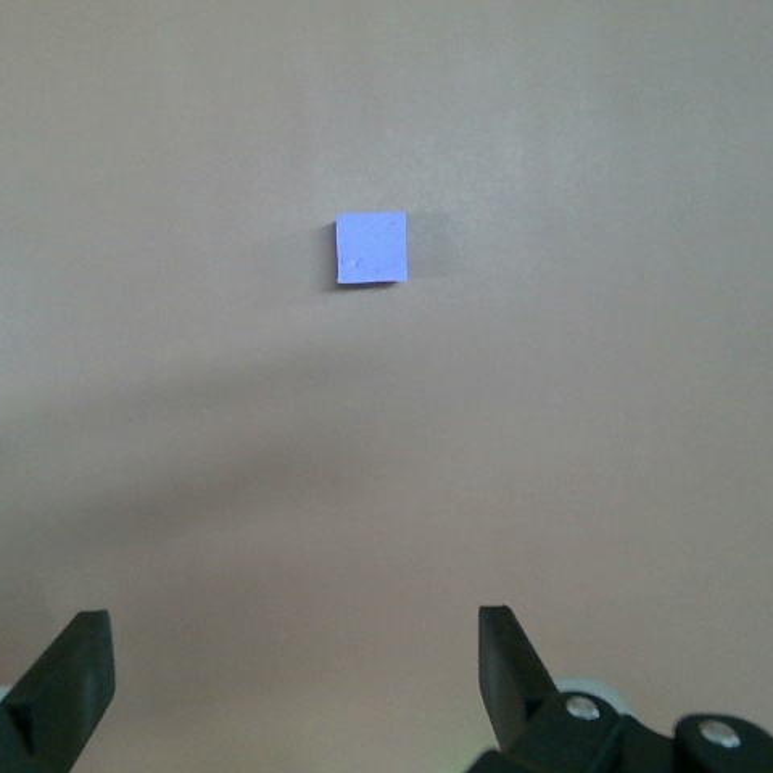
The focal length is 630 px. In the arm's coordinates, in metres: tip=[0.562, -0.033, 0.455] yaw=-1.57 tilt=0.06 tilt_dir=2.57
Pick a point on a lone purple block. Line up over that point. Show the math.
Lone purple block: pixel (372, 250)
Going straight down, the gripper lands at: (337, 373)
Offset right in the image: about 0.033 m
Offset up in the image: about 0.115 m
Image right, in the arm's axes = (cos(yaw), sin(yaw)) = (cos(-1.57), sin(-1.57)) = (0.001, -1.000)
Image up, in the arm's axes = (-sin(yaw), cos(yaw)) = (1.000, 0.001)
Move = offset right * image right + offset up * image up = 0.033 * (0.001, -1.000) + 0.115 * (1.000, 0.001) = (0.115, -0.033) m
Target = tip + move = (0.562, -0.033) + (0.115, -0.033) = (0.677, -0.066) m
Length of the move = sqrt(0.115^2 + (-0.033)^2) = 0.120 m
Lined up before moving (within 0.02 m)? 0.120 >= 0.02, so no
